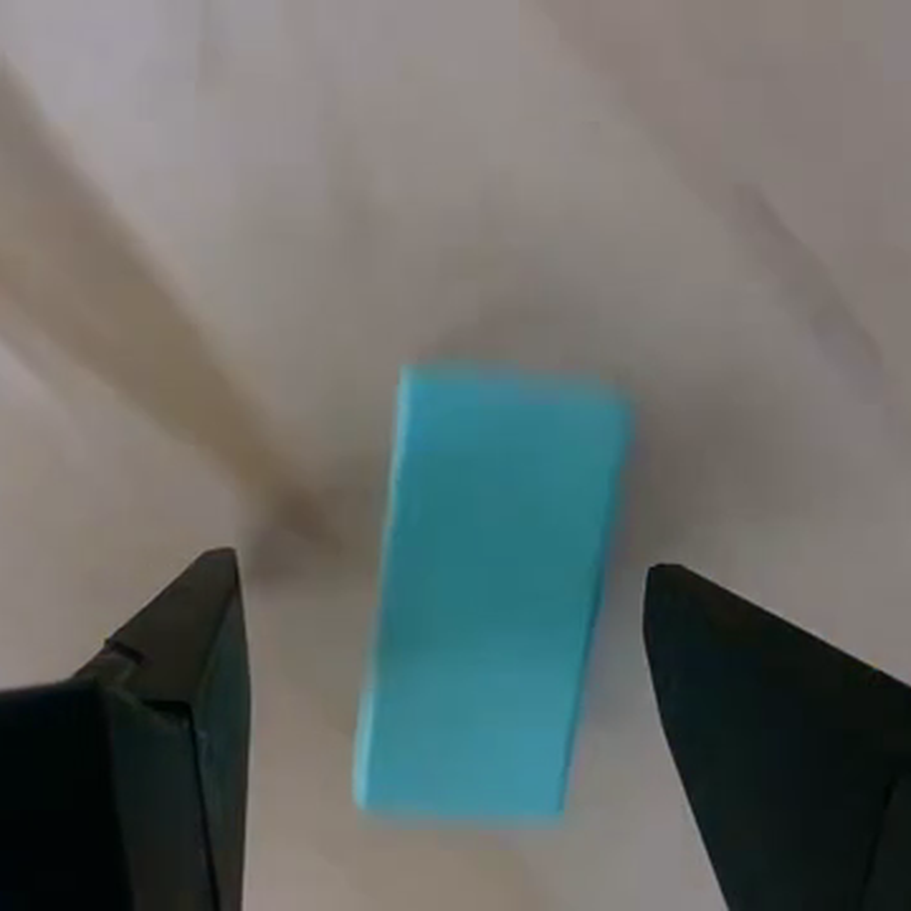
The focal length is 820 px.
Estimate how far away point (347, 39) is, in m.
0.105
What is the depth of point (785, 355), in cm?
11.8
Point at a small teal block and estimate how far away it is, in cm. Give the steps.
Position in the image: (514, 439)
Edge pixels: (383, 585), (594, 611)
Span in the image = √((594 − 383)² + (611 − 585)²) = 213 px
Physical span ≈ 2.9 cm
Distance from the camera = focal length × physical span ÷ span in the image = 820 × 2.9 ÷ 213 = 11.2 cm
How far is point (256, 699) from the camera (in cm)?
12.1
